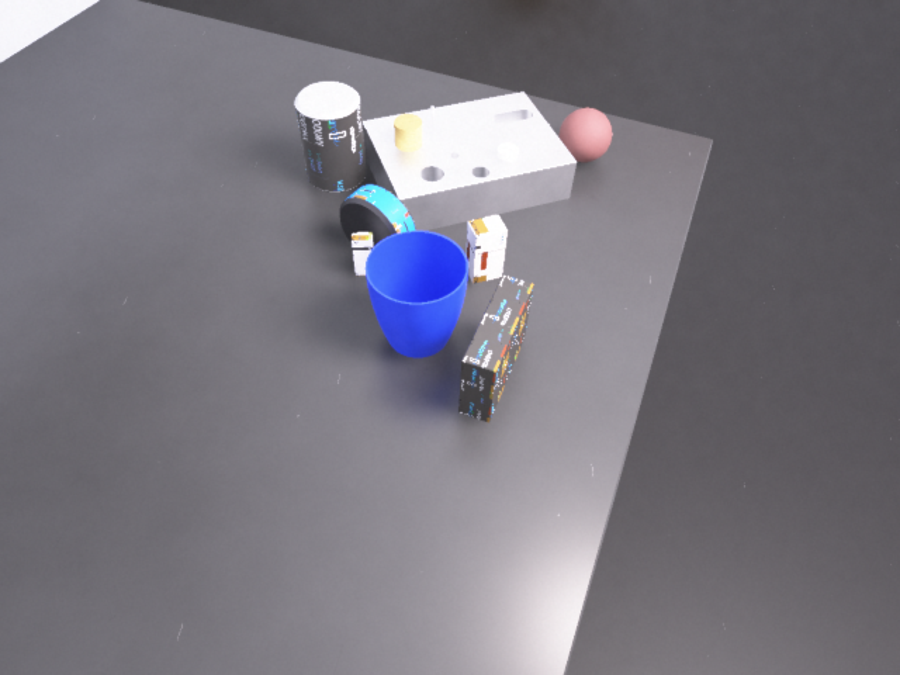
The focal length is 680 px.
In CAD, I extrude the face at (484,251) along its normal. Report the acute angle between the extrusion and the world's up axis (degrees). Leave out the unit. 90
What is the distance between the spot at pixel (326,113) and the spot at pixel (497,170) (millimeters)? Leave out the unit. 202
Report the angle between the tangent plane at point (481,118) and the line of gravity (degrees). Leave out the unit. 90
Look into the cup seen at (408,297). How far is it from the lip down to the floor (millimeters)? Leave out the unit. 95
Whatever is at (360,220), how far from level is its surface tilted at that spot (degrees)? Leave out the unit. 90
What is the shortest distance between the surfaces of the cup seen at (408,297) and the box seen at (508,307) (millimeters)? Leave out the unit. 26
